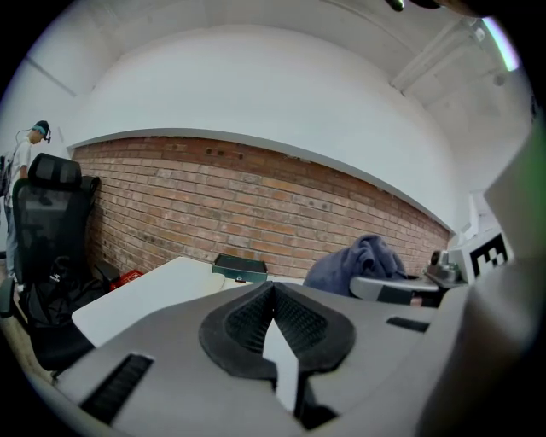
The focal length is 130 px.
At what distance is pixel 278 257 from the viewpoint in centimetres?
70.4

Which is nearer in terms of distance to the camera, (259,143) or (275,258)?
(259,143)

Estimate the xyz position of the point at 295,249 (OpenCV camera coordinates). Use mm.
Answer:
(130, 179, 715)

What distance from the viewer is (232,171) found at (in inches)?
26.74

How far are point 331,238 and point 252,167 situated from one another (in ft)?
2.058

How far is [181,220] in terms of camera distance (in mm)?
648

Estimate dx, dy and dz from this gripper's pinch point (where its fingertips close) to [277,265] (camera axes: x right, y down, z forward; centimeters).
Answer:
(2.0, 21.1, 59.4)

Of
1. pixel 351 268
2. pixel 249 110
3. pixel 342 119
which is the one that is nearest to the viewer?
pixel 351 268

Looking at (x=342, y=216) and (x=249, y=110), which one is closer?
(x=249, y=110)

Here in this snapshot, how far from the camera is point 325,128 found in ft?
1.918

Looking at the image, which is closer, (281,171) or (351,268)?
(351,268)

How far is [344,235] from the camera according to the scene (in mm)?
750

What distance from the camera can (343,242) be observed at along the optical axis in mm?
750

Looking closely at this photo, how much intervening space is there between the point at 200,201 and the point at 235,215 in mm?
211

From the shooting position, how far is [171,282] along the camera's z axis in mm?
394

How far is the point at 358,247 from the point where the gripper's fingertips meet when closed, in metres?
0.117

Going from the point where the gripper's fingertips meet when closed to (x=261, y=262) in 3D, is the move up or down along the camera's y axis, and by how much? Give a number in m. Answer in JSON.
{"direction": "down", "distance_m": 0.188}

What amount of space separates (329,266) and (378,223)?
3.049 feet

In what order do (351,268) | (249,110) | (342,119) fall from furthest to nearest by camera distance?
(342,119), (249,110), (351,268)

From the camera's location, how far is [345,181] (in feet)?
2.464

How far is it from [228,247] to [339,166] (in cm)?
77.2

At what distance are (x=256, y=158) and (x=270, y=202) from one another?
269mm

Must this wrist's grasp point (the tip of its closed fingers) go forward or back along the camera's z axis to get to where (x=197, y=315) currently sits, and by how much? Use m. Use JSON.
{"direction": "back", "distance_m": 0.059}

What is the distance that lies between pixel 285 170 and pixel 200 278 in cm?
70.5

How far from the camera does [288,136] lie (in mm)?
566

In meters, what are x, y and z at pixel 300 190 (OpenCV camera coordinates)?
(0.160, -0.159, 0.719)

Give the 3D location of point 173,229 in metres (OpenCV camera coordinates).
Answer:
(-0.578, 0.063, 0.642)
